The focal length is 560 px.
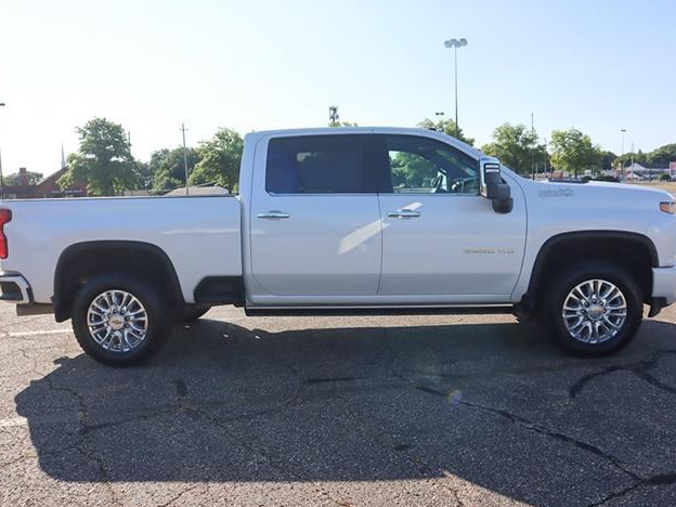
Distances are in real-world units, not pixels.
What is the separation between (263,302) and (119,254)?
1.37m

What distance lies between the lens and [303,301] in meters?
5.00

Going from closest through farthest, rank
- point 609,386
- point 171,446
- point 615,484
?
point 615,484
point 171,446
point 609,386

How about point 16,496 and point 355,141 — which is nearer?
point 16,496

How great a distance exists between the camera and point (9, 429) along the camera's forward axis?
3832 mm

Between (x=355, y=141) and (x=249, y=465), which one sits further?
(x=355, y=141)

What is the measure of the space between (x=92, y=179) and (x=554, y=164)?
152 feet

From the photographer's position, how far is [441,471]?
124 inches

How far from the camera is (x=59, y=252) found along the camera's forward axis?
16.0 feet

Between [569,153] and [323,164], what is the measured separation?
52.3m

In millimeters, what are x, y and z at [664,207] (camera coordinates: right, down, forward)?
(2859, -403, 4910)

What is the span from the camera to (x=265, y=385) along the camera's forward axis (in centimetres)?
454

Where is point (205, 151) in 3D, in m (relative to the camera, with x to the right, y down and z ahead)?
(-12.08, -9.32, 51.15)

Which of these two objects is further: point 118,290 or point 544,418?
point 118,290

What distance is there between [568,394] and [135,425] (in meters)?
3.12

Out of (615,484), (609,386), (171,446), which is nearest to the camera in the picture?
(615,484)

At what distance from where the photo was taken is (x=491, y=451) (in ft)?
11.0

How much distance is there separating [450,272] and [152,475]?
285 centimetres

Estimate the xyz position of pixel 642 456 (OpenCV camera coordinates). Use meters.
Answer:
(1.77, 1.18, 3.25)

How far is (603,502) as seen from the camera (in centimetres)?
281

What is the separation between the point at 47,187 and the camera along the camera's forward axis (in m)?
79.1

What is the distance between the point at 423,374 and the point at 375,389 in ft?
1.76

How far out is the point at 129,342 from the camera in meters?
5.02
